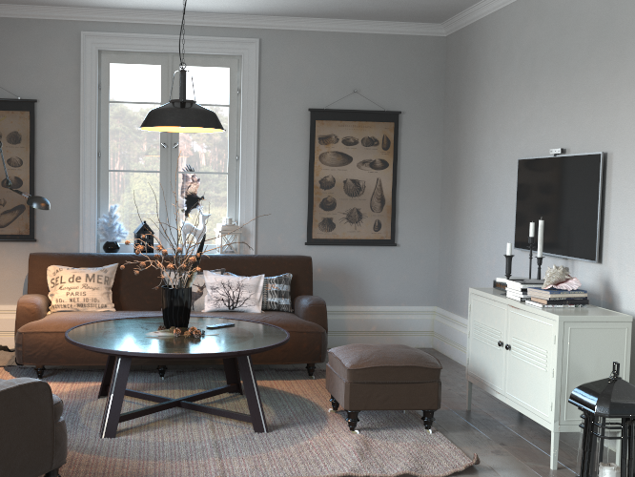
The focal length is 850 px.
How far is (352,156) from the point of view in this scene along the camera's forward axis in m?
7.13

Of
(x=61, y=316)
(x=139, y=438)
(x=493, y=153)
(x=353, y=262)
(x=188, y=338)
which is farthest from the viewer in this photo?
(x=353, y=262)

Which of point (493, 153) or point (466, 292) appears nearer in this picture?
point (493, 153)

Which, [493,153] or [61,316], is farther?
[493,153]

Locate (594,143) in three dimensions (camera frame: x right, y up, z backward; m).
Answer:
(1.55, 0.53, -4.88)

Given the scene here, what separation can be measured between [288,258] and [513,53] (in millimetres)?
2194

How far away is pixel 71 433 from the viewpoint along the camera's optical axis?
14.5ft

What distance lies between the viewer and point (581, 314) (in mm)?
4236

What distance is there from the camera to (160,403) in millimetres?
4957

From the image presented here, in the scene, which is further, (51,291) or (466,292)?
(466,292)

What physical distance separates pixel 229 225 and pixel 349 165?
114cm

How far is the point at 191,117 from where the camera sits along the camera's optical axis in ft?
15.1

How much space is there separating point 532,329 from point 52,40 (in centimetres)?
440

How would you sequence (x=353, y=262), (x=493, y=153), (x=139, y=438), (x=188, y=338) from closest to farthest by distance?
1. (x=139, y=438)
2. (x=188, y=338)
3. (x=493, y=153)
4. (x=353, y=262)

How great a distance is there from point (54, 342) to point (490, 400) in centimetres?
288

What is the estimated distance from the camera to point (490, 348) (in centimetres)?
494

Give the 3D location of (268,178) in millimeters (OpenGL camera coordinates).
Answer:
(-411, 496, -7041)

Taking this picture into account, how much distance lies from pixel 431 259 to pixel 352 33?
202 centimetres

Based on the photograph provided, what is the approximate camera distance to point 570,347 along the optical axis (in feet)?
13.7

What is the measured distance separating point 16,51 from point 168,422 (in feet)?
11.5

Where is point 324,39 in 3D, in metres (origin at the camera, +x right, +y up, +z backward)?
(0.06, 1.65, -7.06)

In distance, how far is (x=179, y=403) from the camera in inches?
192

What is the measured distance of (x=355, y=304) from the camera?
23.8 feet
